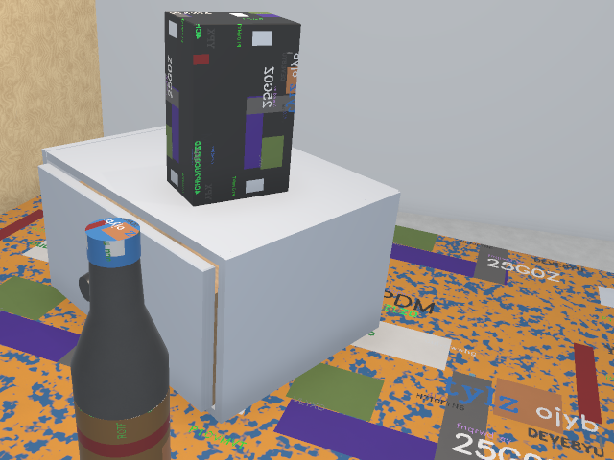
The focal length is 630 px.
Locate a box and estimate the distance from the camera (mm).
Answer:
(229, 103), 531 mm

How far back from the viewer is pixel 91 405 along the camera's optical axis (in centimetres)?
38.3

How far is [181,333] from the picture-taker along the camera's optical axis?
529 mm

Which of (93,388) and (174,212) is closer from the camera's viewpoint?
(93,388)

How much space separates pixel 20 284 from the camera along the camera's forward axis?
71.6cm

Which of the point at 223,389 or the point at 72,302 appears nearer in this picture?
the point at 223,389

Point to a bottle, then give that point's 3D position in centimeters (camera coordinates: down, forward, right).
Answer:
(119, 355), at (7.4, 37.4, -11.1)

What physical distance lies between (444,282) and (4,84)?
0.630 m

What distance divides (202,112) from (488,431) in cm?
37.7

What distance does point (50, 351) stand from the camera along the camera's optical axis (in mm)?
616

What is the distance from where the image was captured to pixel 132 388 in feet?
1.244

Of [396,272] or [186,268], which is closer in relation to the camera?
[186,268]

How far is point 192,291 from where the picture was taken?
1.638 ft

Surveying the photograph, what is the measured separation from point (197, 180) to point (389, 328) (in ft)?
0.937

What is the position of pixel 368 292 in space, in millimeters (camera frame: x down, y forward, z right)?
(65, 654, 64)

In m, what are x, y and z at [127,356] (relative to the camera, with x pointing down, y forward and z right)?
(0.075, 0.376, -0.107)

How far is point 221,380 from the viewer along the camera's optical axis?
1.733 ft

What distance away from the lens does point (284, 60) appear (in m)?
0.541

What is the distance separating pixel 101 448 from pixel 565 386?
45.6cm
